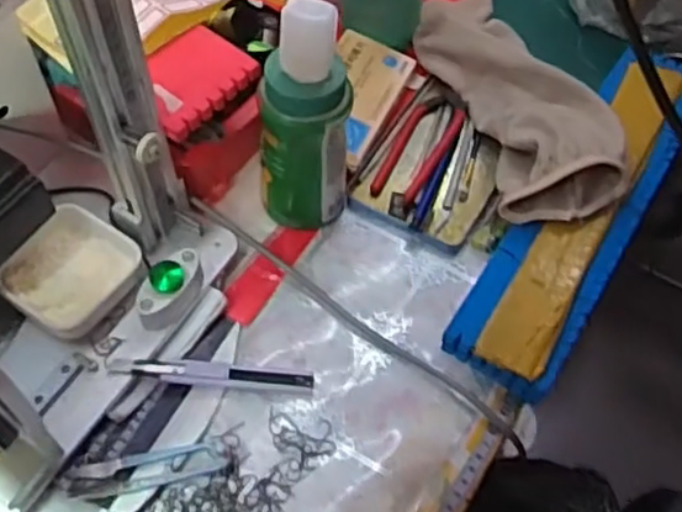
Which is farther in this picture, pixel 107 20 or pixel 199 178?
pixel 199 178

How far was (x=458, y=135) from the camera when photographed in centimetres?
67.0

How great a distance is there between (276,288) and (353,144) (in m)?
0.134

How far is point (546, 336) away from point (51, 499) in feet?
1.096

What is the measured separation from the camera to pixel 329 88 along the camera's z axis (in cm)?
51.7

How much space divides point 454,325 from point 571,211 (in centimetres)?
12.0

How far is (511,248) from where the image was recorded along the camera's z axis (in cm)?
59.5

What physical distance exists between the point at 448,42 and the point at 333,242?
0.210 meters

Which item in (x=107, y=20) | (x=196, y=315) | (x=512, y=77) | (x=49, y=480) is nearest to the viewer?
(x=107, y=20)

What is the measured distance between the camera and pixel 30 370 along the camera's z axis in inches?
21.28

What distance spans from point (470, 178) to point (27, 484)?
38.4 cm

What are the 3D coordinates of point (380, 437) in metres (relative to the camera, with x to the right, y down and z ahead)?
(0.027, 0.120, 0.552)

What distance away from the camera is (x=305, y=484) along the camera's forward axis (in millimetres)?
531

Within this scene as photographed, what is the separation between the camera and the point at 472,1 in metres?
0.723

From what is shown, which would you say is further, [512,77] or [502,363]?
[512,77]

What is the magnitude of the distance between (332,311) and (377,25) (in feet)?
0.858

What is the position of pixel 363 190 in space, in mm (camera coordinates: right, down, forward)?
(18, -53, 644)

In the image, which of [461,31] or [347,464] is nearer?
[347,464]

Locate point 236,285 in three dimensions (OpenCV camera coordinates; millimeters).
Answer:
(-77, 21, 601)

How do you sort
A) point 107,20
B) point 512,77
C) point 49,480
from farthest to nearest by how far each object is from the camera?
1. point 512,77
2. point 49,480
3. point 107,20

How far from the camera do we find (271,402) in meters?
0.558

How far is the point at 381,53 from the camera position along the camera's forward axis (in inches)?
27.08

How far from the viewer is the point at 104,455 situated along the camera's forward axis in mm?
533
